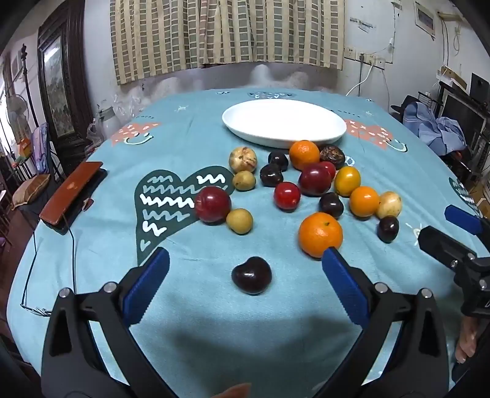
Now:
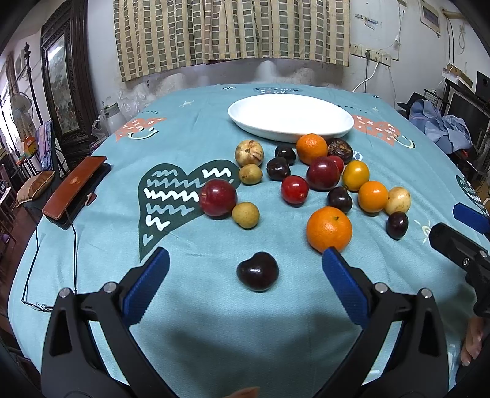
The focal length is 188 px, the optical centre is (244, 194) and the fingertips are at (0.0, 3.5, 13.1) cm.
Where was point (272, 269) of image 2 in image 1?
[265, 273]
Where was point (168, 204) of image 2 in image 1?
[164, 211]
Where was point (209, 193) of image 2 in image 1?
[204, 200]
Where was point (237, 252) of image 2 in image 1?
[232, 257]
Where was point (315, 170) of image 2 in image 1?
[307, 176]
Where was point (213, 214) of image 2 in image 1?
[208, 220]
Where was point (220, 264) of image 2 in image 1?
[216, 268]
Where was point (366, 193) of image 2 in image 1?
[357, 197]
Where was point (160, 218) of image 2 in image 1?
[156, 224]
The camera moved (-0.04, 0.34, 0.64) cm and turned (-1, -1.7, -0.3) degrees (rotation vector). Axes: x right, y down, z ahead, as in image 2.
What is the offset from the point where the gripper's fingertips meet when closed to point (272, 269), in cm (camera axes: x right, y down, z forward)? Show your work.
Match in image 1: (265, 273)
Lens distortion: small
Without the rotation = (265, 273) rotated by (1, 1.7, 0.3) degrees = (270, 270)
Shift in x = 270 - 272 = -2 px, too small to triangulate
Depth: about 13.2 cm
Right of the camera: about 2.1 cm
Down from the camera: about 5.6 cm
From the fingertips = (right, down, depth) - fingertips = (2.1, 5.6, 13.2) - (0.0, 3.5, 13.1) = (2.1, 2.1, 0.1) cm
Between the fingers? no
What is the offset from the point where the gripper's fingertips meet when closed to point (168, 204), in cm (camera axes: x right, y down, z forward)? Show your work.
Match in image 1: (164, 211)
Lens distortion: small
Without the rotation = (164, 211) rotated by (1, 1.7, 0.3) degrees = (171, 207)
Shift in x = 171 - 168 = 3 px, too small to triangulate
Depth: about 20.8 cm
Right of the camera: about -8.9 cm
Down from the camera: about 1.2 cm
From the fingertips = (right, down, depth) - fingertips = (-8.9, 1.2, 20.8) - (0.0, 3.5, 13.1) = (-8.9, -2.3, 7.7) cm
Between the fingers? no
